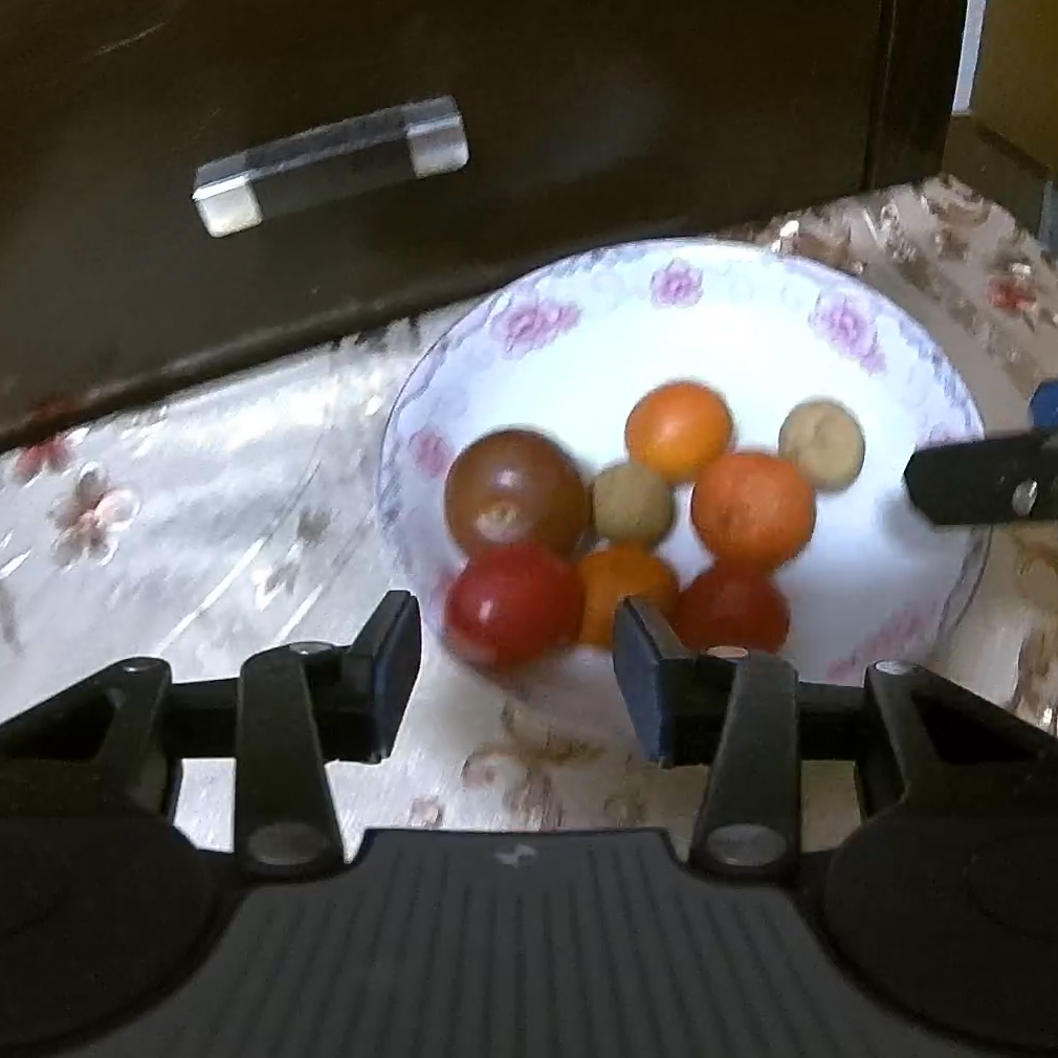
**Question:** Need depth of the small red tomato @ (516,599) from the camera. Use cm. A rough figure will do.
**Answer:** Its depth is about 18 centimetres.

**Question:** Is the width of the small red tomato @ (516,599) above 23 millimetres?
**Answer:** Yes.

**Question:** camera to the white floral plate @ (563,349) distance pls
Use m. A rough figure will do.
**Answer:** Roughly 0.27 metres.

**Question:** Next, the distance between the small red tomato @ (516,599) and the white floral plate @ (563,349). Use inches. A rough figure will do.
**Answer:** That's roughly 5 inches.

